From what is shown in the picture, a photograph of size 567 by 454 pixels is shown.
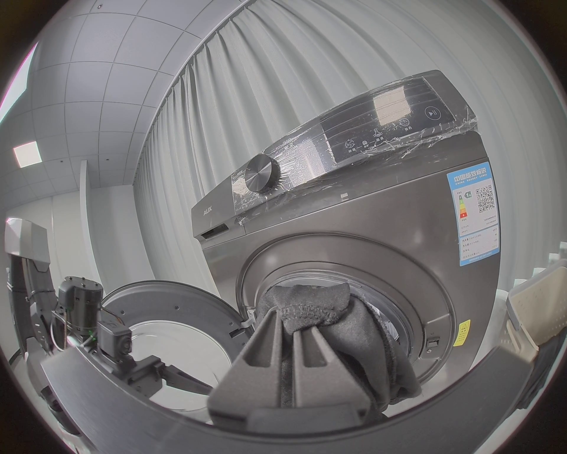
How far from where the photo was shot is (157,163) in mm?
1716

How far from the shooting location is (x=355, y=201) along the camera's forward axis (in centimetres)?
17.2

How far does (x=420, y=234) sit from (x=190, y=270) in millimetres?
1907

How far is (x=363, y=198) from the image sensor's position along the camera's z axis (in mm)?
167

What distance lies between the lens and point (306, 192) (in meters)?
0.201

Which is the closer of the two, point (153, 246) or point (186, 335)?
point (186, 335)

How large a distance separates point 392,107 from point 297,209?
17.8 cm

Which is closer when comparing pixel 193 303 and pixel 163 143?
pixel 193 303

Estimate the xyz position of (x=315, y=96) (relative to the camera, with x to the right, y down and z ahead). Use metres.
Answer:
(0.162, -0.656, 0.619)

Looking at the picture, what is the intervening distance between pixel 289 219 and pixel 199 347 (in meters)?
0.354

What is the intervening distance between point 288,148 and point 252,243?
0.576 ft

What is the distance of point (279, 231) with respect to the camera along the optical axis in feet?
0.790

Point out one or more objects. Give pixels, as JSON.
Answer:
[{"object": "cloth", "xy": [365, 337]}]

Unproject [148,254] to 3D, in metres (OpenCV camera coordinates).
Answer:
(-3.141, 0.640, 2.802)

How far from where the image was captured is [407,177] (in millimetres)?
136

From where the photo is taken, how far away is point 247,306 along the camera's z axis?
0.359m

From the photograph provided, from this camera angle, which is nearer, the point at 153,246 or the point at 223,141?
the point at 223,141

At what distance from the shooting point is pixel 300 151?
0.644ft
